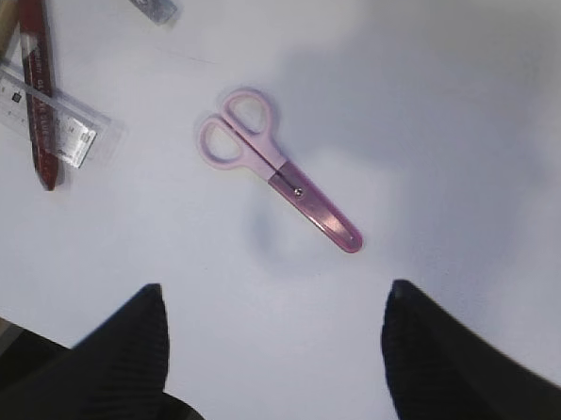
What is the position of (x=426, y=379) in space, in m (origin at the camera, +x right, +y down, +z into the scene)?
(0.029, 0.033, 0.093)

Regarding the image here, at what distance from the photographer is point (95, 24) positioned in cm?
28.8

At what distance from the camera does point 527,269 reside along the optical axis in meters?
0.275

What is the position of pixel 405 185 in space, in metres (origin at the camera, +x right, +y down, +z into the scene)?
(0.075, -0.014, 0.277)

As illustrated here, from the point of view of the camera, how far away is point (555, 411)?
6.6cm

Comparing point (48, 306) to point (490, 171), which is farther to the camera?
point (48, 306)

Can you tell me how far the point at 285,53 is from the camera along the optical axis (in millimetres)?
276

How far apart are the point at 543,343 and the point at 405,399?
0.717 ft

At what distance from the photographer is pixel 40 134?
0.935 feet

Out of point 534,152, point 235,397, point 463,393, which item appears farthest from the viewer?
point 235,397

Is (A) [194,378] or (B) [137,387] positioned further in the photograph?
(A) [194,378]

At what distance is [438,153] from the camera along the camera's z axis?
0.273 m

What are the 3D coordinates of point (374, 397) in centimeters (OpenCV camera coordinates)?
(5.9, 11.8, 29.6)

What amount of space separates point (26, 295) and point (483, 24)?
0.334 m

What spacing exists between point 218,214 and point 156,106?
0.255 feet

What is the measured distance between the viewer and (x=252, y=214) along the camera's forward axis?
0.291 meters

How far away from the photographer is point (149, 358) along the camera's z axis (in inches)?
4.07

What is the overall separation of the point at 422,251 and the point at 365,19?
0.142m

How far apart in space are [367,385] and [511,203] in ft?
0.463

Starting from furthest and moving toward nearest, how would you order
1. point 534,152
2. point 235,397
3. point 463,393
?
point 235,397 > point 534,152 > point 463,393

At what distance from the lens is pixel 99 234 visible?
12.01 inches

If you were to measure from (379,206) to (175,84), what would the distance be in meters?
0.147
